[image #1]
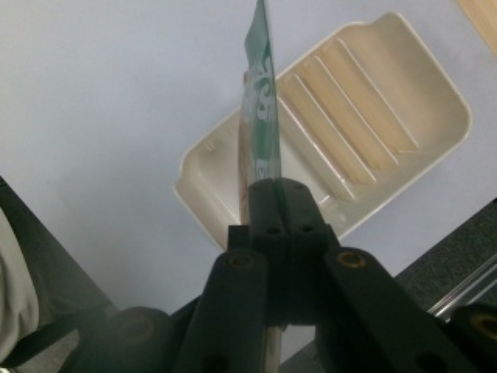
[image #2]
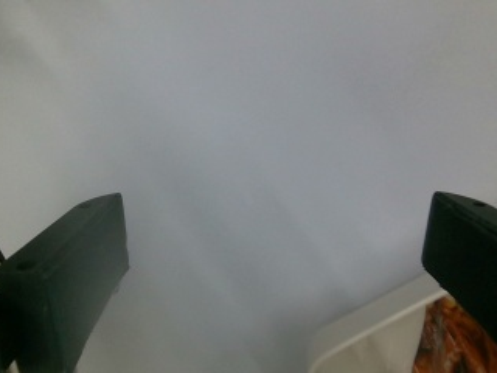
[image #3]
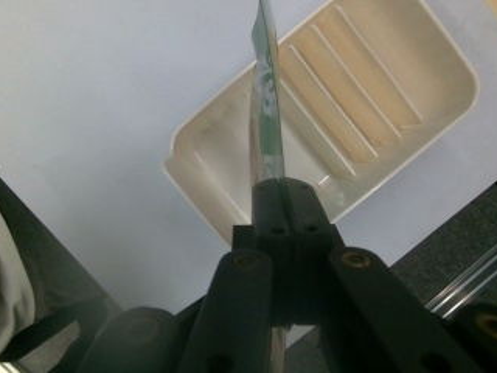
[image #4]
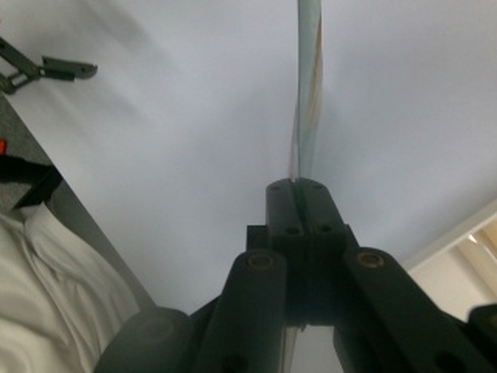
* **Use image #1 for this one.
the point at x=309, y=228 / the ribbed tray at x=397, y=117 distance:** 27.3 centimeters
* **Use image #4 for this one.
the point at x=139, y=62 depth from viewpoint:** 35.1 centimeters
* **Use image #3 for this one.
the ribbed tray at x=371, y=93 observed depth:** 31.3 centimeters
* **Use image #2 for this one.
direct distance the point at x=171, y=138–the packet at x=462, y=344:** 25.3 centimeters
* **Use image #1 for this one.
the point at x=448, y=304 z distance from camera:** 112.9 centimeters
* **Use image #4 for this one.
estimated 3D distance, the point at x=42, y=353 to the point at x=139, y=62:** 34.6 centimeters
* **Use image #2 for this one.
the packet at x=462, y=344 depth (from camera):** 23.5 centimeters
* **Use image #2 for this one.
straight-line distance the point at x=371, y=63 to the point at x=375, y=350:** 20.8 centimeters
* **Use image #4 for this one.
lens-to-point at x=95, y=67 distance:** 29.2 centimeters
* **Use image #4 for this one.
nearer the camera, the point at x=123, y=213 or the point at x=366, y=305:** the point at x=366, y=305
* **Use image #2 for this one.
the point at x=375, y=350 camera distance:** 24.4 centimeters
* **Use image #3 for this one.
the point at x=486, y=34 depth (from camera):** 33.7 centimeters
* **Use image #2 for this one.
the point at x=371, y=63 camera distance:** 24.4 centimeters
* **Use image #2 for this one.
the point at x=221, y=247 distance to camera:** 25.3 centimeters
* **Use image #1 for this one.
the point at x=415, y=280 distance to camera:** 111.7 centimeters
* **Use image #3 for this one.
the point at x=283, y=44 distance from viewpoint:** 29.3 centimeters
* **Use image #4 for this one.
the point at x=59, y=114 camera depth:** 37.6 centimeters
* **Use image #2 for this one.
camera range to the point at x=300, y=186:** 24.8 centimeters
